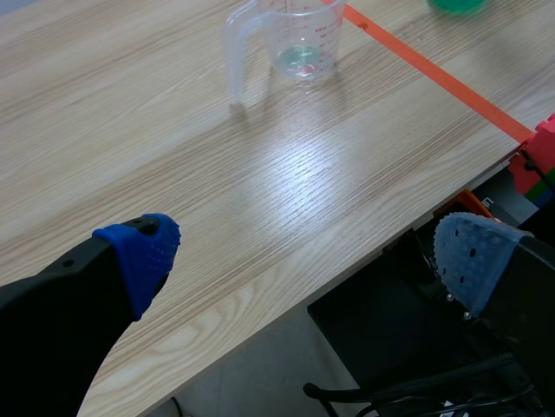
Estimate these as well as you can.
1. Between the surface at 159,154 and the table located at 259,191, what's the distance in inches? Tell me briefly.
Roughly 4.6 inches.
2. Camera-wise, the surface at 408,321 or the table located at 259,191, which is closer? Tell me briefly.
That's the table located at 259,191.
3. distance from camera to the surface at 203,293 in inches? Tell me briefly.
10.9 inches from the camera.
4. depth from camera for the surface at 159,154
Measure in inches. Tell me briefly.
About 13.7 inches from the camera.
